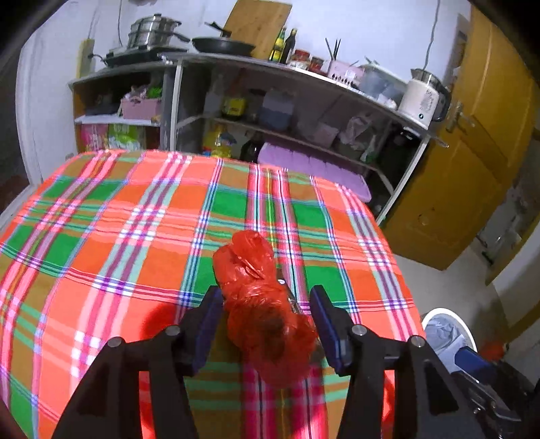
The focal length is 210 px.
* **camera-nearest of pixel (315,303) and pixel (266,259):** pixel (315,303)
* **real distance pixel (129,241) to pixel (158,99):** 75.8 centimetres
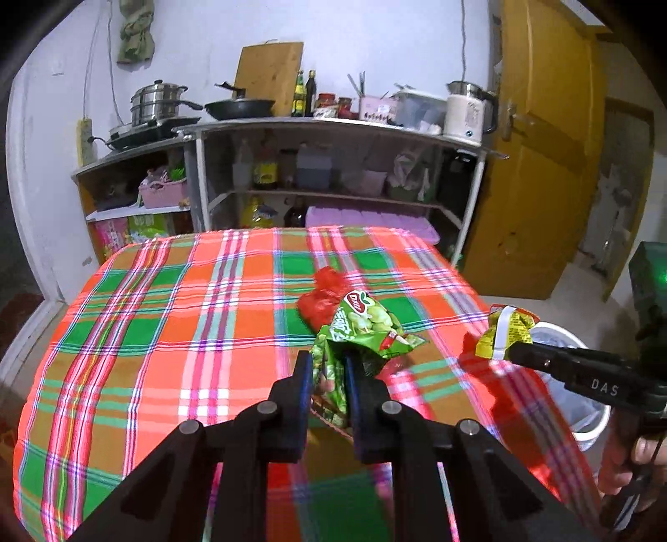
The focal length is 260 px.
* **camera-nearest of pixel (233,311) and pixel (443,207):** pixel (233,311)
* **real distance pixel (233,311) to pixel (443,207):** 110.6 centimetres
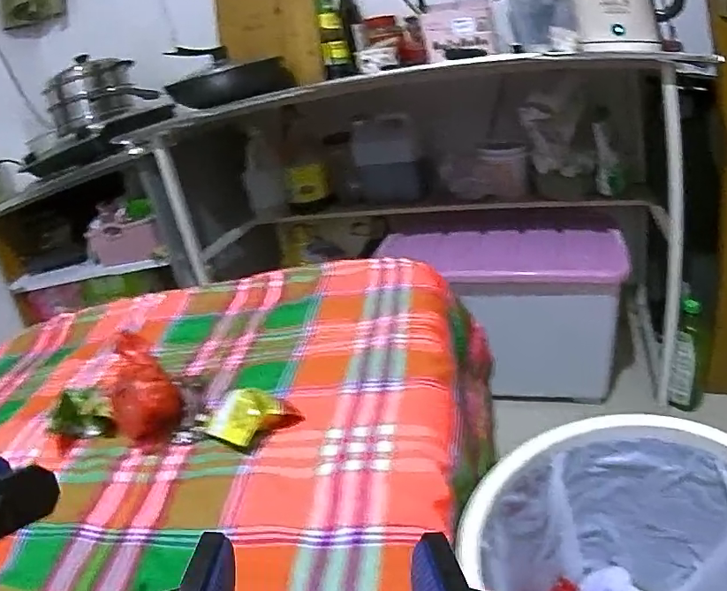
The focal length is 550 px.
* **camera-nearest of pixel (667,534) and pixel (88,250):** pixel (667,534)
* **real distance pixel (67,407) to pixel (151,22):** 146.4 centimetres
